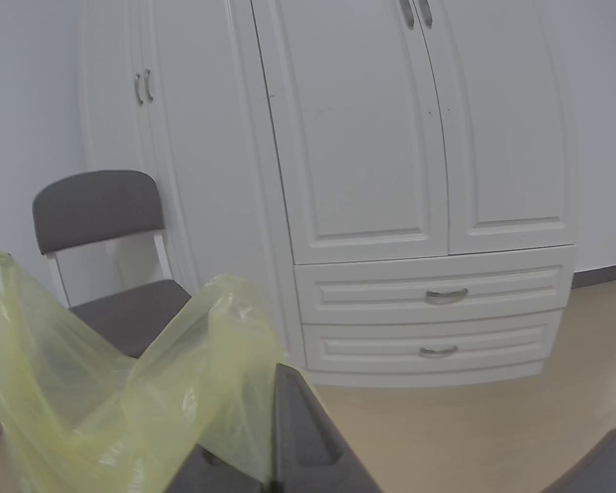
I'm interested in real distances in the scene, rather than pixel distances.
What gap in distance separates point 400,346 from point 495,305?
0.939 ft

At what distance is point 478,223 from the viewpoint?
565 mm

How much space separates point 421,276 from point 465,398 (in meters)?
0.437

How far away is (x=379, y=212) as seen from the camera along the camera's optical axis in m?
0.605

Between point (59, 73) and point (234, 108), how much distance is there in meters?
0.917

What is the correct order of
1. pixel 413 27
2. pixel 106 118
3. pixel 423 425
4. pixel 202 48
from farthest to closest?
1. pixel 106 118
2. pixel 423 425
3. pixel 202 48
4. pixel 413 27

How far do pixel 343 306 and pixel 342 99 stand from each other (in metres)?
0.524

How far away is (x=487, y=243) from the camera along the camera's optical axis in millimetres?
571

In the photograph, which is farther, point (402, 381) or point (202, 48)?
point (402, 381)

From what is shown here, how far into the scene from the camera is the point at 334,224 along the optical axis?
24.95 inches

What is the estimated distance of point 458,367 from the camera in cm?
67.8

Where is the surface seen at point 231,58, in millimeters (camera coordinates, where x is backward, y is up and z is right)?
(-545, 499, -184)

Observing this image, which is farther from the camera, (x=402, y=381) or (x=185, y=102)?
(x=402, y=381)

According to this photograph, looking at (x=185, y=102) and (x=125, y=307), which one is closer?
(x=125, y=307)

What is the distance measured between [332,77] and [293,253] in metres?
0.451

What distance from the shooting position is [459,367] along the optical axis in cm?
67.7

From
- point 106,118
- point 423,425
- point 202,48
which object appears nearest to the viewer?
point 202,48

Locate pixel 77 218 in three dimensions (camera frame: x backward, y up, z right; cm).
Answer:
(-51.6, 7.6, -63.2)

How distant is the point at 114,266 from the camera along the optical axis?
840 millimetres

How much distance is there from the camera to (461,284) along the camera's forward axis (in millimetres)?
605

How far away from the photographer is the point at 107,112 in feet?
2.133

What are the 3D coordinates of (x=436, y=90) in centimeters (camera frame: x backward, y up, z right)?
(-49.7, 34.8, 30.4)

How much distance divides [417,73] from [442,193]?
11.07 inches
